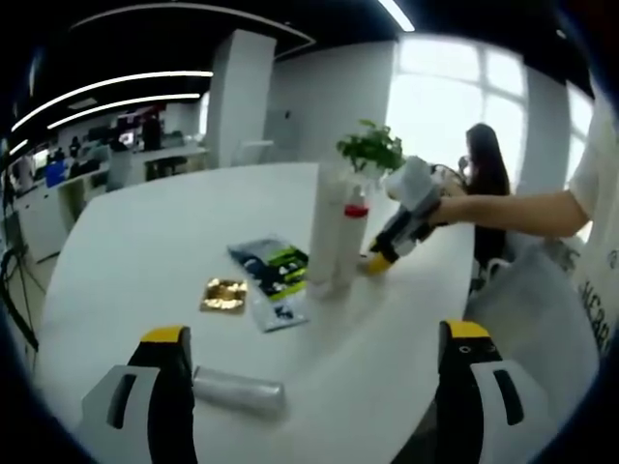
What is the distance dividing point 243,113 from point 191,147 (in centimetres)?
87.6

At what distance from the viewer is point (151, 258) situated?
29.8cm

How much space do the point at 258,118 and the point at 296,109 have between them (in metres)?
0.70

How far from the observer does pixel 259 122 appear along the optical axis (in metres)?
2.75

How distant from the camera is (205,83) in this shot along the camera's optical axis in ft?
12.29

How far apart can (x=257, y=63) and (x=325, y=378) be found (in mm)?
3413

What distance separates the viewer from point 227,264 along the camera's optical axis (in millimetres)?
328

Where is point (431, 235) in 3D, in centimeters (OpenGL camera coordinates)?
(34.9, -1.0, -54.2)

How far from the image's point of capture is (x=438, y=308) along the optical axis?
0.913 feet

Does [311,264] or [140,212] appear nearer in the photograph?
[311,264]

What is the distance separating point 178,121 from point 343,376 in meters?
5.54

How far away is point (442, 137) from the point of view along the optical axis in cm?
186.2

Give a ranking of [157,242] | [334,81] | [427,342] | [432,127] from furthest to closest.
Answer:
1. [334,81]
2. [432,127]
3. [157,242]
4. [427,342]

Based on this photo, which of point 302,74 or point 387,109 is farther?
point 302,74

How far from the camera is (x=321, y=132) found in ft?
9.39

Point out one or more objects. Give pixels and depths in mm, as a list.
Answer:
- shorter red-capped bottle (352, 242): 281 mm
- tall white bottle (327, 232): 238 mm
- white table (145, 261): 288 mm

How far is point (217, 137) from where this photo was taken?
2.42 meters

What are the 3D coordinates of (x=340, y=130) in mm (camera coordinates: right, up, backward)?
(379, 1431, -2664)
